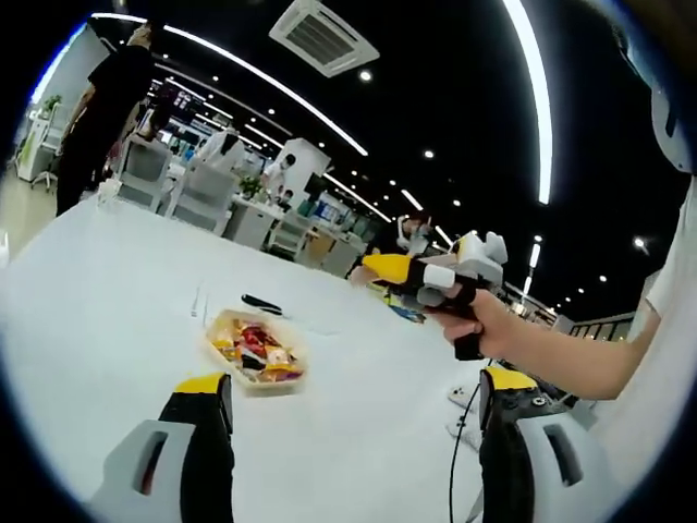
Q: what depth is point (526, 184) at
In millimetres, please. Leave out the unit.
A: 2567
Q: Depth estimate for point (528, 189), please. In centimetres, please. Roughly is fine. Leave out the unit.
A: 261
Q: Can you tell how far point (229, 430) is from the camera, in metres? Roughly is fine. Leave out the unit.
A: 0.07
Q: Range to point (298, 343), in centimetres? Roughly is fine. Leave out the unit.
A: 47
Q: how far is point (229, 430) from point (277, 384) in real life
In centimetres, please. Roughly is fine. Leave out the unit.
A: 29
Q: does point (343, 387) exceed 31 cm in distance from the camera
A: yes
